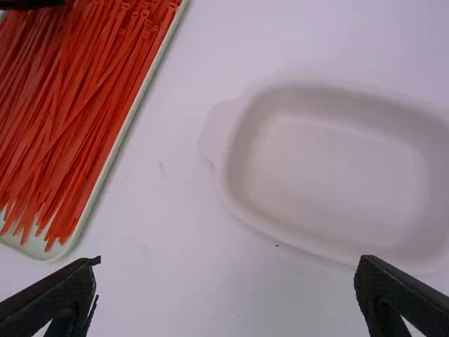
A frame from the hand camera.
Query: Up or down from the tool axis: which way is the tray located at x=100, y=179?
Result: down
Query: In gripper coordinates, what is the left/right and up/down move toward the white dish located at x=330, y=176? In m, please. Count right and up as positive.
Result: 0.097, -0.043
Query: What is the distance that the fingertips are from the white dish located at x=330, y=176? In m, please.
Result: 0.190
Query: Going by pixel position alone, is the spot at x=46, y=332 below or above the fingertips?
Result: below
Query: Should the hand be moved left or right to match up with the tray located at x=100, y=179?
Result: left
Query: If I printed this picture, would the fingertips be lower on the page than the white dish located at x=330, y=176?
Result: yes
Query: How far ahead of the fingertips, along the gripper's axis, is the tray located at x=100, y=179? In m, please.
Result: 0.186
